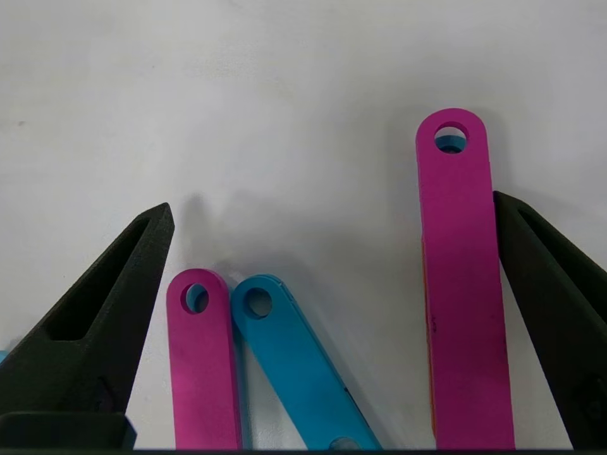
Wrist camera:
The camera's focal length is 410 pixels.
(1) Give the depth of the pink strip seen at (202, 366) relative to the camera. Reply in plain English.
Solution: Estimated at 11.6 cm.
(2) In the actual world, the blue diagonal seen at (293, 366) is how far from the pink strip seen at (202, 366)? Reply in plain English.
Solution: approx 2.6 cm
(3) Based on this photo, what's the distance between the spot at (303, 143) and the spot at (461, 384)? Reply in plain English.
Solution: 8.1 cm or so.
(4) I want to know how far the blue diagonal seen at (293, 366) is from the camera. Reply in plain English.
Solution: The depth is 11.5 cm.
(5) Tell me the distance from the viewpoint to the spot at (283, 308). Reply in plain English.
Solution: It's 11.7 cm away.
